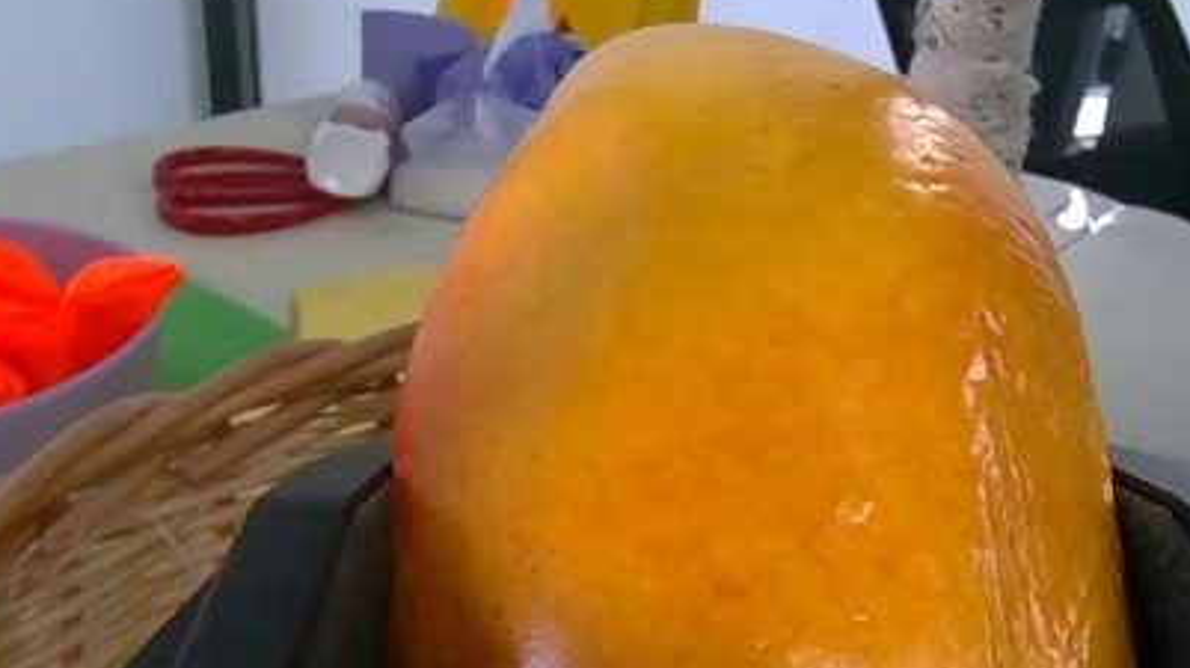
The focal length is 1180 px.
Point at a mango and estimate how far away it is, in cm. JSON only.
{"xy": [776, 565], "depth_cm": 6.8}
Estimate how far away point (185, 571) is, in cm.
19.3
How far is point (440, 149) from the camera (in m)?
0.543
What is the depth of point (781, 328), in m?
0.075
